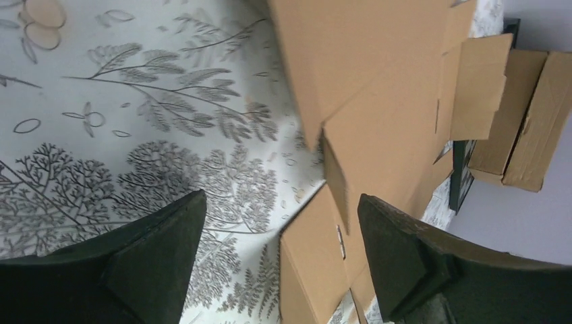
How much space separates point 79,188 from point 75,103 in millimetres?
33

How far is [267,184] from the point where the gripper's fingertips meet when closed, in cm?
4.6

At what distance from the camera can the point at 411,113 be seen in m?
0.34

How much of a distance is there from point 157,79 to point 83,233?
0.232 feet

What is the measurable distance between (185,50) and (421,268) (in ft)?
0.41

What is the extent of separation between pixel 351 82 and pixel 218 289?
179 millimetres

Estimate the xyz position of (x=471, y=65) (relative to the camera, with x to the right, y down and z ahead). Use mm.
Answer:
(271, -146, 423)

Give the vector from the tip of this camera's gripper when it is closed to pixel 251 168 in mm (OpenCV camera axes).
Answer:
(-20, -17, 30)

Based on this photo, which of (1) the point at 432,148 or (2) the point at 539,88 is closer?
(1) the point at 432,148

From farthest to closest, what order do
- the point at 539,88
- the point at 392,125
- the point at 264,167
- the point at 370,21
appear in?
the point at 539,88 > the point at 392,125 > the point at 370,21 > the point at 264,167

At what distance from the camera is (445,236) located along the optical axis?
9.0cm

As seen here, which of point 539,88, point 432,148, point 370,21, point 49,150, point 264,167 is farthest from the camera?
point 539,88

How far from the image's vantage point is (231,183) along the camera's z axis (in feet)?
0.56

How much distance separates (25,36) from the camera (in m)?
0.09

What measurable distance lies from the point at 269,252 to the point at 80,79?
160 millimetres

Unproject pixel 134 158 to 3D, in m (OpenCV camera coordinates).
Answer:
(-0.066, -0.003, 0.125)

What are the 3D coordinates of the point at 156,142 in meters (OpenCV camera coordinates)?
(-0.059, -0.010, 0.130)

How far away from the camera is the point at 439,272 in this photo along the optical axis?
0.240 ft

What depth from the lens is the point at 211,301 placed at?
0.19m

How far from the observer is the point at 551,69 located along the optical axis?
0.53m

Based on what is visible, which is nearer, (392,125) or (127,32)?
(127,32)

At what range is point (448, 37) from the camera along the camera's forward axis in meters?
0.36

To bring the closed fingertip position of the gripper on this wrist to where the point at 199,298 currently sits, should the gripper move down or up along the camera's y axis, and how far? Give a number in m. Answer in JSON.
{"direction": "down", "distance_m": 0.064}

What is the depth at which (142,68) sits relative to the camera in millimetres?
118

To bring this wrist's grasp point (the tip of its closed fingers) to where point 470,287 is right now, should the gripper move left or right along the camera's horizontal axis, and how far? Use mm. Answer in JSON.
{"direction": "right", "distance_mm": 41}

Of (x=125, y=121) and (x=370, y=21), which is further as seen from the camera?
(x=370, y=21)
